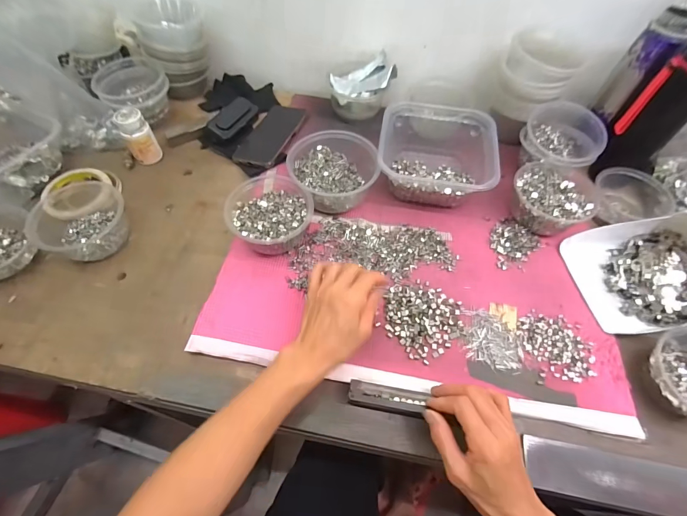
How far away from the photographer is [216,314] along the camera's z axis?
1.458ft

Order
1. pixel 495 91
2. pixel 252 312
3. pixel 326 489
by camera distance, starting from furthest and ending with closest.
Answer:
pixel 495 91 > pixel 326 489 > pixel 252 312

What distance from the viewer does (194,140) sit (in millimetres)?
628

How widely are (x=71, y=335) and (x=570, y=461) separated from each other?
0.60 m

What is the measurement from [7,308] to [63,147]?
0.28m

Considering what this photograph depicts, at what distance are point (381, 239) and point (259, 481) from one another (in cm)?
81.3

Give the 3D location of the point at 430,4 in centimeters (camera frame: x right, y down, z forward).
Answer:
(14.9, -43.1, 59.5)

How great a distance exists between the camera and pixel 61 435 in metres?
0.76

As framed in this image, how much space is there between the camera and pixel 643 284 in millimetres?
461

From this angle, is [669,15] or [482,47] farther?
[482,47]

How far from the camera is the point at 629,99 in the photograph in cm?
55.1

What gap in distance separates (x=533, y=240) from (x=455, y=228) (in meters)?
0.11

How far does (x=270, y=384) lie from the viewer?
34.5 cm

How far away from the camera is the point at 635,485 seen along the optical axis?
36.0 cm

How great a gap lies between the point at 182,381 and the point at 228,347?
63 millimetres

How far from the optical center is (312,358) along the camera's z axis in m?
0.35

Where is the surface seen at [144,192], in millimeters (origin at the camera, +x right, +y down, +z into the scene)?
(-318, -105, 560)

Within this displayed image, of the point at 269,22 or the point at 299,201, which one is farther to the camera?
the point at 269,22

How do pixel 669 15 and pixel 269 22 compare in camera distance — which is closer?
pixel 669 15

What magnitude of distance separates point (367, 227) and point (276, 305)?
0.18 m

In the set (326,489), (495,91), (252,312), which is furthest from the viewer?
(495,91)

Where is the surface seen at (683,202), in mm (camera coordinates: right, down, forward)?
(517, -84, 530)

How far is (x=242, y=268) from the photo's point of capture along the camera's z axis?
0.48 m
